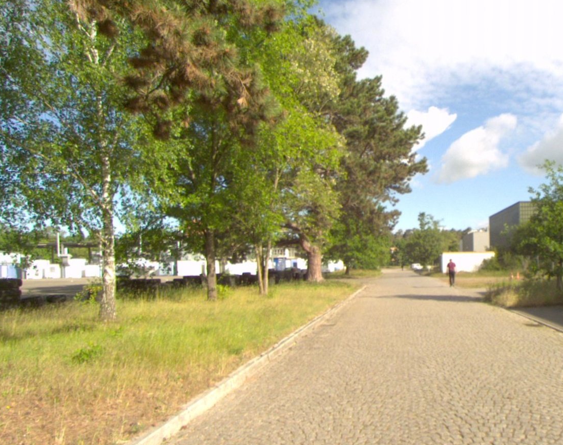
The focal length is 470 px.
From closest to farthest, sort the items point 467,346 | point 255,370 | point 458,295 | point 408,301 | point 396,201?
point 255,370 → point 467,346 → point 408,301 → point 458,295 → point 396,201

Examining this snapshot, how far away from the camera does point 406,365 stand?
7.16 meters

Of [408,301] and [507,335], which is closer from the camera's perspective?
[507,335]

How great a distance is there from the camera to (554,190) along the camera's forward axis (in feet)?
53.6

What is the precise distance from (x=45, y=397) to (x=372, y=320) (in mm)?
9714

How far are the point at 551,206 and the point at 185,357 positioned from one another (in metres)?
15.4

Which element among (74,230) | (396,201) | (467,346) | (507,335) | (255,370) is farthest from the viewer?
(396,201)

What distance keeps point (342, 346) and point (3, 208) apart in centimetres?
778

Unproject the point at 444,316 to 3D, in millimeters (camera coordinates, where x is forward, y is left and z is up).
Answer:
(13906, -5261, -2940)

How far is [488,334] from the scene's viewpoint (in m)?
9.80

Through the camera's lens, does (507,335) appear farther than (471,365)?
Yes

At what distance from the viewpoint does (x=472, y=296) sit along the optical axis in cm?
2141

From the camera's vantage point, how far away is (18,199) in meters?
11.9

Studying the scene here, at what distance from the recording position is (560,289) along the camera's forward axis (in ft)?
52.5

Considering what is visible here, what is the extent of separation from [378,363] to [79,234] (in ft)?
30.0

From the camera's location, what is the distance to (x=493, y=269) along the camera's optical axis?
49399mm

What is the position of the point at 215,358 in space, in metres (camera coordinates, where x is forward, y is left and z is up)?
(7.66, 0.93, -2.15)

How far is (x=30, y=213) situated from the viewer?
37.6 ft

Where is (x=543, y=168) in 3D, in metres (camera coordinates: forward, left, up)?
(16.77, -10.38, 2.25)

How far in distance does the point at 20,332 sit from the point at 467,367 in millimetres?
9254

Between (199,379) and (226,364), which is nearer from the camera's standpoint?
(199,379)

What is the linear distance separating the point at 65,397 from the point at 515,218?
72075 mm

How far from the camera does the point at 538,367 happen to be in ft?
21.3
